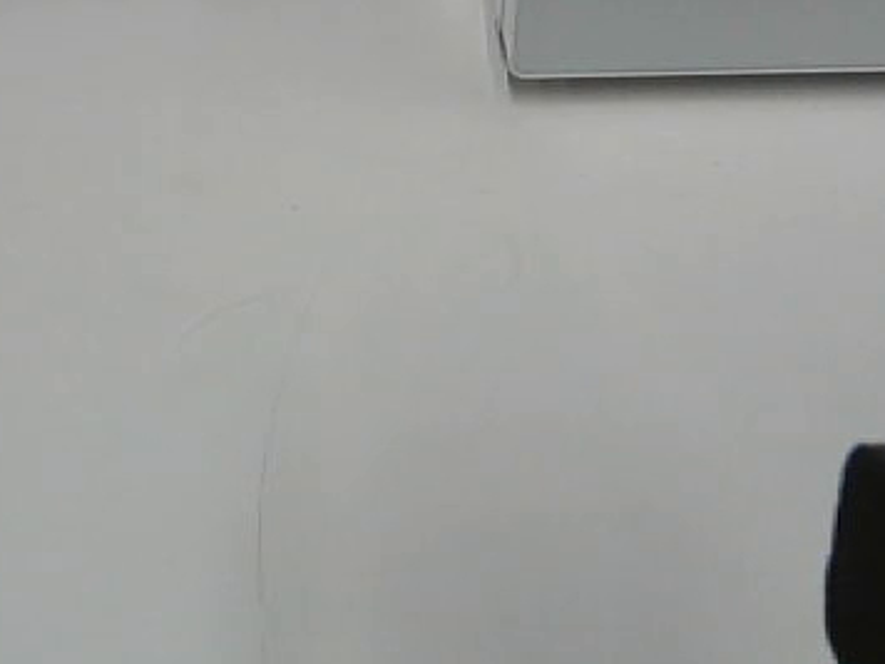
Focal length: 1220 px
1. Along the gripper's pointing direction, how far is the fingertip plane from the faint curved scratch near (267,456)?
11 inches along the approach axis.
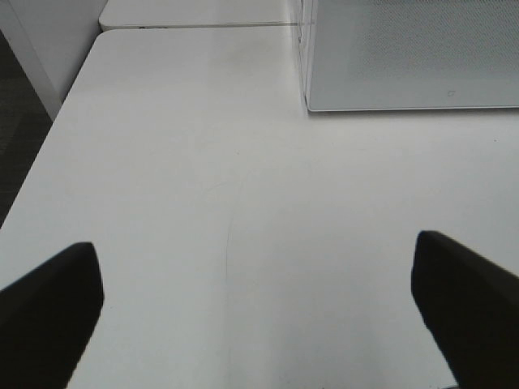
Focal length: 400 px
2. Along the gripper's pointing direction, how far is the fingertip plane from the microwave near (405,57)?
15 inches along the approach axis.
